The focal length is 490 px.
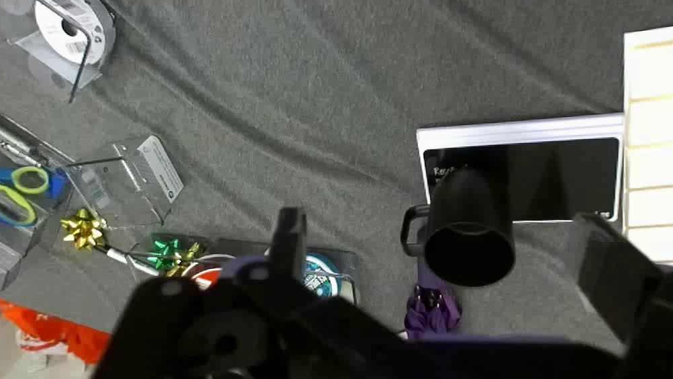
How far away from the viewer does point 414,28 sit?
1.554 ft

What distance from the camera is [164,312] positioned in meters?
0.102

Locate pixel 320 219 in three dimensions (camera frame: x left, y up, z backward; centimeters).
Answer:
(2.1, -3.9, -64.7)

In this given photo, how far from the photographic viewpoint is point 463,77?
491mm

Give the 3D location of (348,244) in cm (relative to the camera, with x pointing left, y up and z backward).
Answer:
(-1.6, -7.4, -66.2)

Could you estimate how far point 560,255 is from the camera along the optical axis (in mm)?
587

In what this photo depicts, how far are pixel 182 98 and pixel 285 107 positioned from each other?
0.129m

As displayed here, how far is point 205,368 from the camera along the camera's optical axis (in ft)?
0.361

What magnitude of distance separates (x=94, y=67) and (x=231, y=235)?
0.912 feet

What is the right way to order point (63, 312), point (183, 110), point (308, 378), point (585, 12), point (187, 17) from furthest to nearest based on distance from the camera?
point (63, 312) → point (183, 110) → point (187, 17) → point (585, 12) → point (308, 378)

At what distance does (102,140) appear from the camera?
66.8 cm

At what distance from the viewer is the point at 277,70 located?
0.537 meters

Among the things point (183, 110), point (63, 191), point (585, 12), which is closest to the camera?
point (585, 12)

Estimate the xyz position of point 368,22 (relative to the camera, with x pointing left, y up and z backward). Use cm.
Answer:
(-3.1, 16.5, -48.1)

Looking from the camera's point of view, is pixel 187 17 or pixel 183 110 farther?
pixel 183 110

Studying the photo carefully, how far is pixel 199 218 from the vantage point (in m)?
0.705

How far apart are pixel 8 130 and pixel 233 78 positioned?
1.204ft

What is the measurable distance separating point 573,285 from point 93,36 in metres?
0.634

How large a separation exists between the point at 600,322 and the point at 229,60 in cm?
56.5

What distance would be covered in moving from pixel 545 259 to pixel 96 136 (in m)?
0.600

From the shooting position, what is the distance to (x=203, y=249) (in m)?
0.732

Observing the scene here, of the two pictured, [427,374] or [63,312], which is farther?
[63,312]
